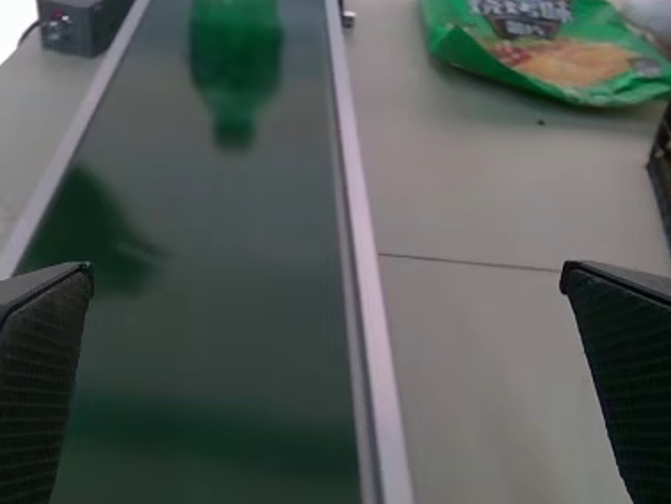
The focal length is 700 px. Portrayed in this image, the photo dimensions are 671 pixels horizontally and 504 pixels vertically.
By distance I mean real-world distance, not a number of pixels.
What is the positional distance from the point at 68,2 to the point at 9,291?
40.5 centimetres

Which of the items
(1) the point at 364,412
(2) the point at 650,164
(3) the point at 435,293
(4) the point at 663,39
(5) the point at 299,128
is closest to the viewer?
(1) the point at 364,412

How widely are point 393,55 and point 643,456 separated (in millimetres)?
412

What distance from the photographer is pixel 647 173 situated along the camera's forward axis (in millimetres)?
375

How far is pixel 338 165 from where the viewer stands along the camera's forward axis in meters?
0.216

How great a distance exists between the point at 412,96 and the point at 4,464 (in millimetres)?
380

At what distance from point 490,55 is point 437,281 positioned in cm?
18.5

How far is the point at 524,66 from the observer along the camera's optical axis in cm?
44.4

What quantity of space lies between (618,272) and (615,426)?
2.0 cm

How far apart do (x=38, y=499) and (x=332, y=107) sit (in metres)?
0.190

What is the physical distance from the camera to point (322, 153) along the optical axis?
0.725ft

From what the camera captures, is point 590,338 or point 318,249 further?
point 318,249

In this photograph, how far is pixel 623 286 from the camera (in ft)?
0.300

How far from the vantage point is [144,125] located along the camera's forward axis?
22.4 cm

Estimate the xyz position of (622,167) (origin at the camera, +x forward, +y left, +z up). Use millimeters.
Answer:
(378, -148, 44)

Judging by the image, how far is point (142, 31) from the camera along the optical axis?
29.1 cm

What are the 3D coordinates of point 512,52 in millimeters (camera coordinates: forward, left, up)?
(461, -114, 130)

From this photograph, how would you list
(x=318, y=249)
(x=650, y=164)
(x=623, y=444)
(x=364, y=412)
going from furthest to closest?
(x=650, y=164) → (x=318, y=249) → (x=364, y=412) → (x=623, y=444)

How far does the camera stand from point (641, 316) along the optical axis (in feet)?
0.283

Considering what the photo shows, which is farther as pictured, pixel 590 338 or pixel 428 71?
pixel 428 71

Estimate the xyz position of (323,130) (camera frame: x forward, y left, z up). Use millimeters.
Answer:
(232, 4, 40)

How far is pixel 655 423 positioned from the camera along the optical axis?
8.4 centimetres

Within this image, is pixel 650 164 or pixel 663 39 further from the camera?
pixel 663 39
